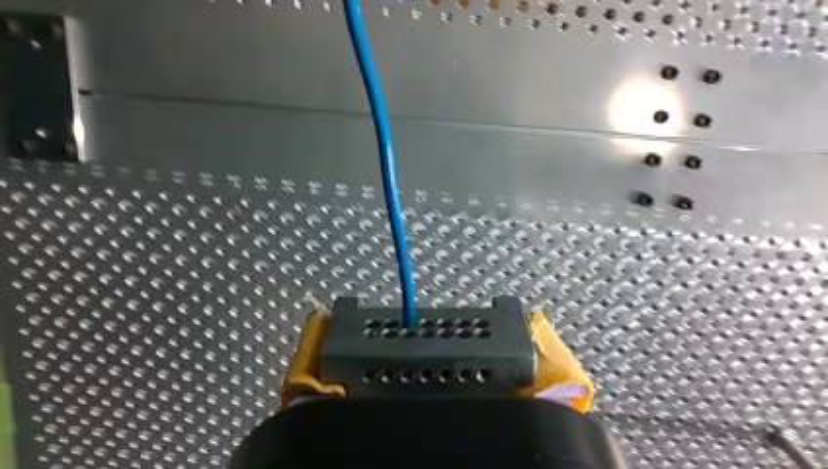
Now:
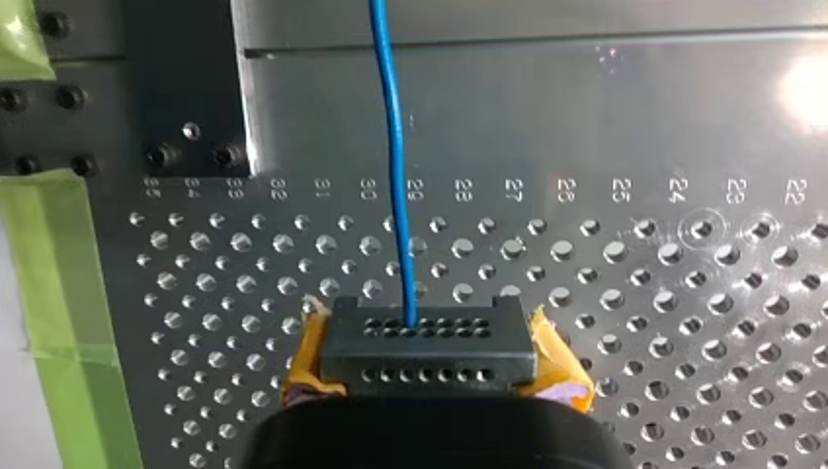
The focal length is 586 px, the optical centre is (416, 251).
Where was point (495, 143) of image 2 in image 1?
[222, 155]
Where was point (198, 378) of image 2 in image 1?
[39, 285]
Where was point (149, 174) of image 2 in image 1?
[13, 156]
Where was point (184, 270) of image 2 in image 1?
[33, 216]
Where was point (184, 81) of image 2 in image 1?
[41, 104]
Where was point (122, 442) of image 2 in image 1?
out of view
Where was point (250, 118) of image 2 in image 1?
[81, 128]
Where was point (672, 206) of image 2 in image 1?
[312, 195]
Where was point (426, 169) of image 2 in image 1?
[185, 166]
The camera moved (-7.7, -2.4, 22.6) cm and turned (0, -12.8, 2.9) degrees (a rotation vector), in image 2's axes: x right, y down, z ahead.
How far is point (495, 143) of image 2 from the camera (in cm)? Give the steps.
Match in image 1: (222, 155)
Lens distortion: small
Without the rotation = (222, 155) rotated by (0, 12.8, -2.9) degrees = (355, 166)
Disparity in x = 355 - 495 = -140 px
Pixels from centre = 355 - 416 = -61 px
Depth = (focal length * move right - pixels from centre * move ahead) / disparity = (586 * (-7.7) - (-61) * 22.6) / (-140) = (-4512.2 - (-1378.6)) / (-140) = -3133.6 / (-140) = 22.4 cm
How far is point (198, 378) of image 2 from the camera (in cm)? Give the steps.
Match in image 1: (39, 285)
Lens distortion: small
Without the rotation = (39, 285) rotated by (0, 12.8, -2.9) degrees = (205, 295)
Disparity in y = 295 - 378 = -83 px
Pixels from centre = 295 - 251 = 44 px
Depth = (focal length * move down - pixels from centre * move ahead) / disparity = (586 * (-2.4) - 44 * 22.6) / (-83) = (-1406.4 - 994.4) / (-83) = -2400.8 / (-83) = 28.9 cm
